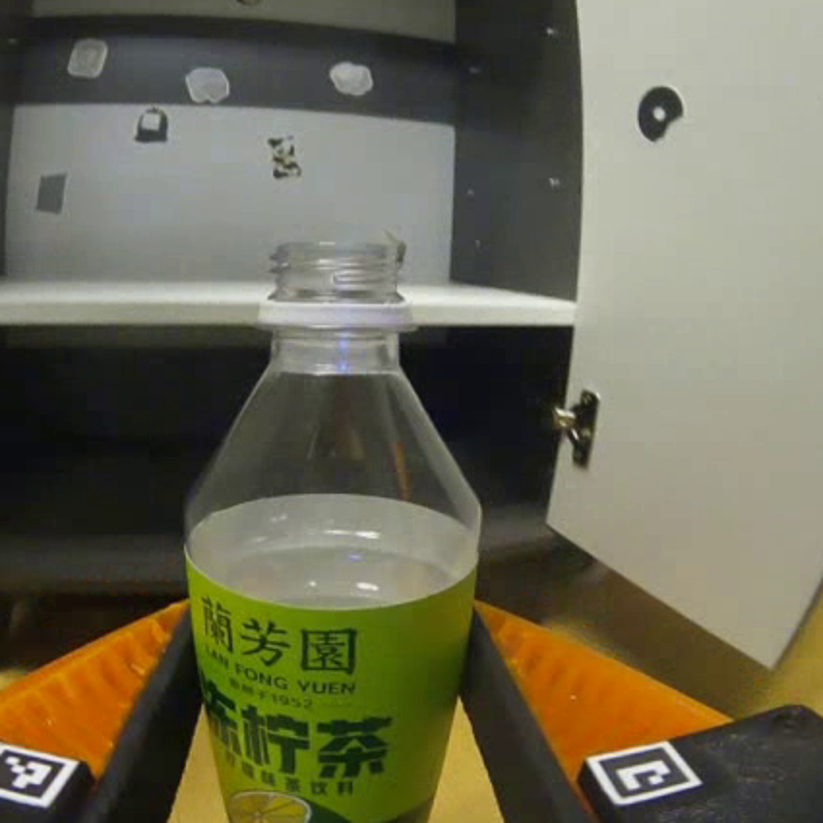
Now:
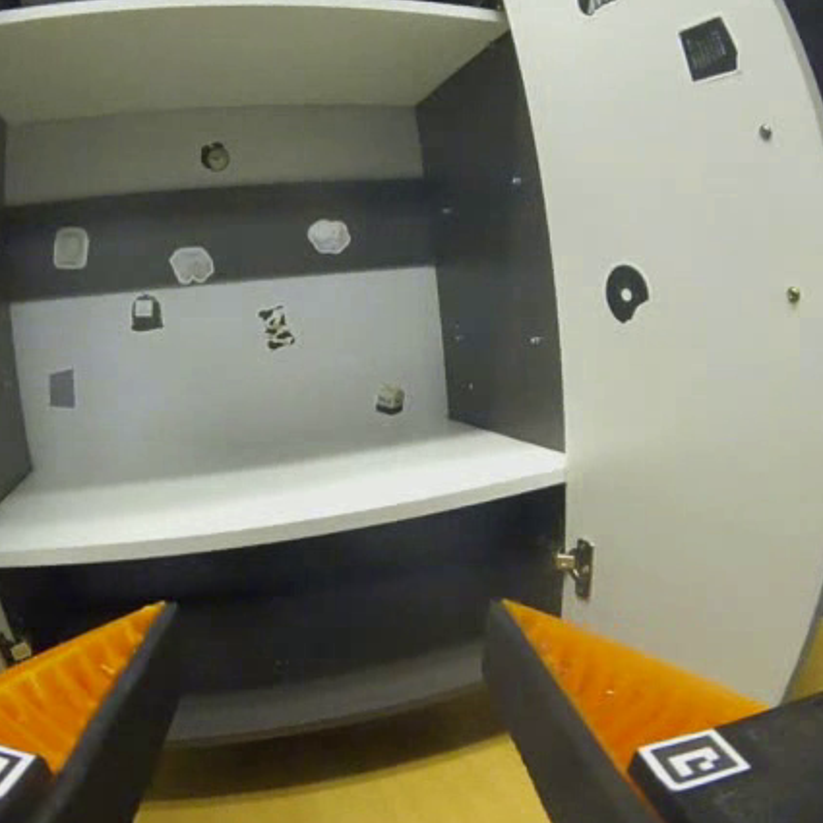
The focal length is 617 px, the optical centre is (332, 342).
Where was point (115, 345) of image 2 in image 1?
[114, 155]
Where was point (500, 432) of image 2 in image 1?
[504, 287]
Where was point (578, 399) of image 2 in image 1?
[596, 233]
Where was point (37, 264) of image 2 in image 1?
[51, 70]
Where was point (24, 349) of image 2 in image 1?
[20, 150]
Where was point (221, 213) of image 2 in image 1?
[246, 44]
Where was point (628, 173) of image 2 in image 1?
[666, 6]
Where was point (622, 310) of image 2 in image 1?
[653, 130]
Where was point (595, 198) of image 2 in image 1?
[632, 32]
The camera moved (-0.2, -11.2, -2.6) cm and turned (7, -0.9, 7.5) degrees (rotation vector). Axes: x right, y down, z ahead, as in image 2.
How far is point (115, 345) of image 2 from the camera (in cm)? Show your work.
Same point in image 1: (114, 155)
Lens distortion: too large to triangulate
Depth by eye ~ 61.4 cm
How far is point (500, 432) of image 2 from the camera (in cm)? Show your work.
Same point in image 1: (504, 287)
Lens distortion: too large to triangulate
Depth by eye ~ 60.6 cm
